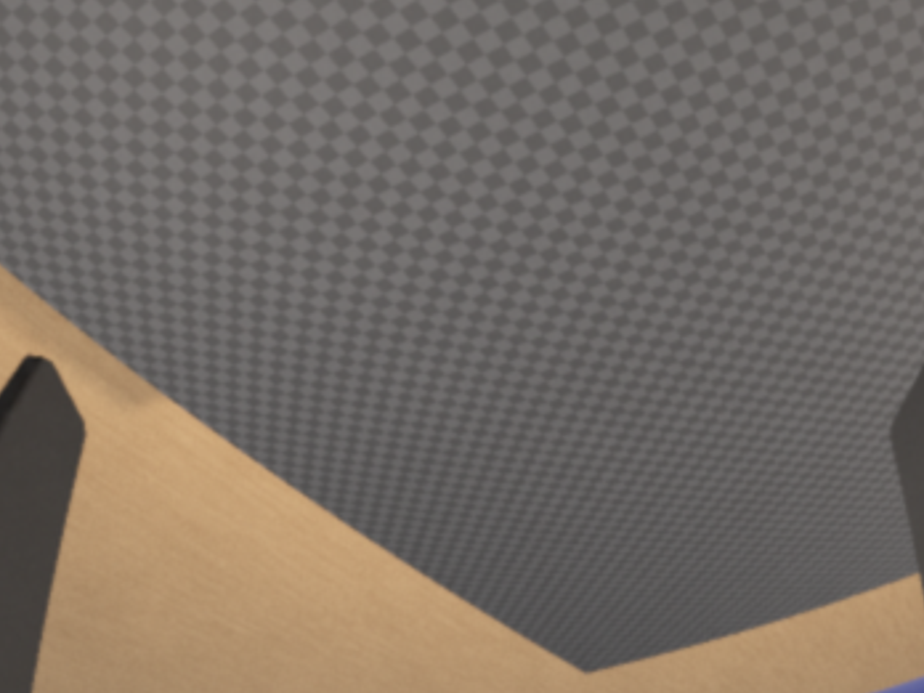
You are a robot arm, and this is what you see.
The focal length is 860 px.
To line the gripper up with the spot at pixel (864, 107), it needs to move 195 mm to the right.
With respect to the gripper tips, the lateral displacement of the spot at pixel (596, 150) is 56 mm to the right.
Seen from the wrist camera, the spot at pixel (619, 301) is offset from the fingertips by 80 mm to the right.
Depth-wise, along the approach, the spot at pixel (864, 107) lies in front of the fingers by 296 mm.
